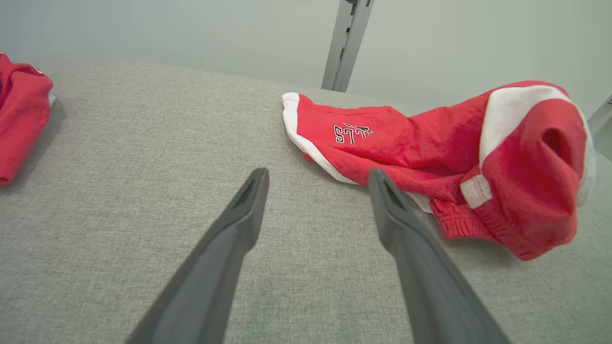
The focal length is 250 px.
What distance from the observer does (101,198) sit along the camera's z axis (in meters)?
0.172

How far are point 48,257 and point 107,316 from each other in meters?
0.054

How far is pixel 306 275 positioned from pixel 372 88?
0.652 meters

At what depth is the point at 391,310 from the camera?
0.512 ft

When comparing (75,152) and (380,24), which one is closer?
(75,152)

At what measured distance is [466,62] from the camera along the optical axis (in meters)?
0.674

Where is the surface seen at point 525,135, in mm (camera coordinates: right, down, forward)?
(133, -22, 144)

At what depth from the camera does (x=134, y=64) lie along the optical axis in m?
0.340

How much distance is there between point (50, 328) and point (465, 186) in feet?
0.866

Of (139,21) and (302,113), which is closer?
(302,113)

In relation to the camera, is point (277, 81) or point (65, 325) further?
point (277, 81)

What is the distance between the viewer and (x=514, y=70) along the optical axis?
0.699 metres

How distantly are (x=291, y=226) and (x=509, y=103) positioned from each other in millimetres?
175

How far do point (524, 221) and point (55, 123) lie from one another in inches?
14.94

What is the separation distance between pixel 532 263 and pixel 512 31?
2.374ft

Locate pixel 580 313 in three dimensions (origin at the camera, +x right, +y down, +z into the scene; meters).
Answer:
(0.209, 0.109, 0.175)

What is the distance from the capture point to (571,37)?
25.34 inches

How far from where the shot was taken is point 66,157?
0.192m

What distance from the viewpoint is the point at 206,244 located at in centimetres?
7.0

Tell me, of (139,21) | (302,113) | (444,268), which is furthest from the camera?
(139,21)

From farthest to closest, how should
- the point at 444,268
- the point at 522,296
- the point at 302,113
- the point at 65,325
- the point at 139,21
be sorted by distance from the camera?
1. the point at 139,21
2. the point at 302,113
3. the point at 522,296
4. the point at 65,325
5. the point at 444,268

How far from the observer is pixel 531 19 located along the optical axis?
0.608 metres

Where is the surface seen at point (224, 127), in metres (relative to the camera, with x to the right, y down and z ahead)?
(-0.082, -0.046, 0.254)
